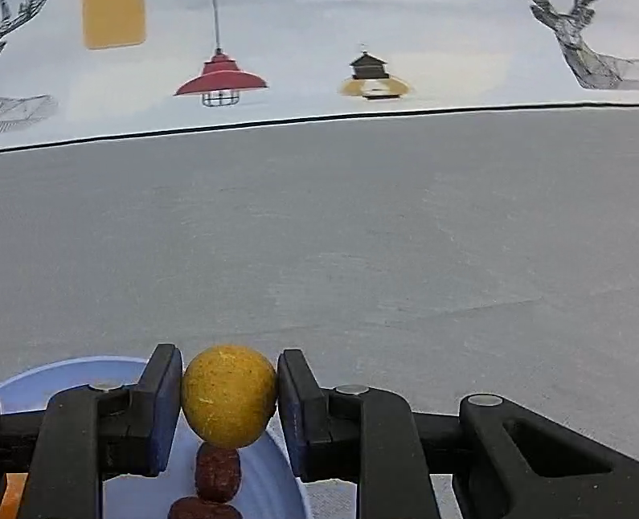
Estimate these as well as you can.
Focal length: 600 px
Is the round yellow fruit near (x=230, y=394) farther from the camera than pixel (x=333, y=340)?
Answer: No
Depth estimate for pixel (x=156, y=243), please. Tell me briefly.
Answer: 38.6 cm.
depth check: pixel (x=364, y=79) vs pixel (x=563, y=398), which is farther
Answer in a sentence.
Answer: Pixel (x=364, y=79) sits farther back.
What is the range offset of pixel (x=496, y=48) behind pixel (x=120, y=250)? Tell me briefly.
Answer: 17.2 cm.
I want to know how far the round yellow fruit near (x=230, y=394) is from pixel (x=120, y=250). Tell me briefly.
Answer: roughly 27.6 cm
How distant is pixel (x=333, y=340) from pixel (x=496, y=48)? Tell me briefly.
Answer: Estimated: 37.3 cm.
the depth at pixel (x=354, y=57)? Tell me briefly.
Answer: Around 53.7 cm.
